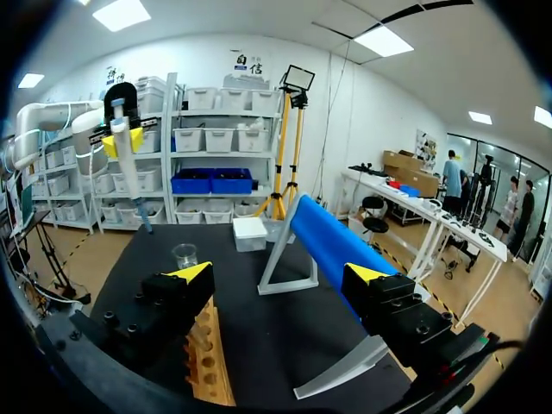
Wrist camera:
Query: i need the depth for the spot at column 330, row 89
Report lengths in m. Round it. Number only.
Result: 2.24
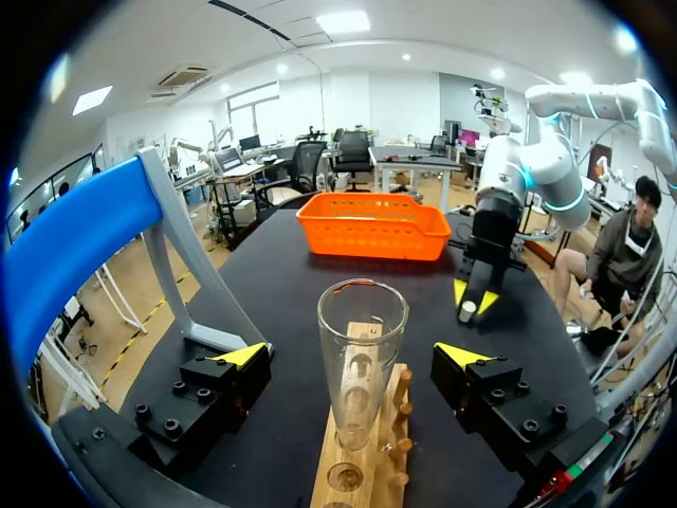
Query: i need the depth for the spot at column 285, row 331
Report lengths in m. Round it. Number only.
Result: 0.30
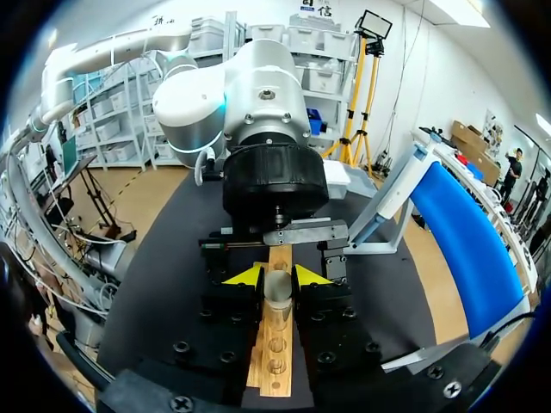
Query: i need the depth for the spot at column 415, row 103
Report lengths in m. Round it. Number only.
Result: 1.72
